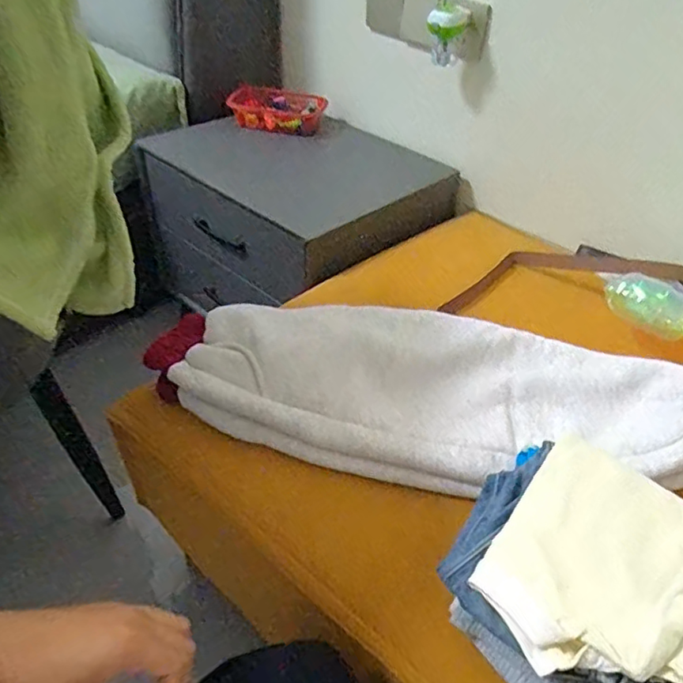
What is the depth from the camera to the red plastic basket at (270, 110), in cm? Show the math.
Edges: (225, 103), (323, 116)
Real size parallel to the image plane ≈ 19.8 cm
Apparent size = √((323 - 225)² + (116 - 103)²) = 99 px
Focal length ≈ 580 px
Depth = focal length · real size / apparent size = 580 · 19.8 / 99 = 116.0 cm
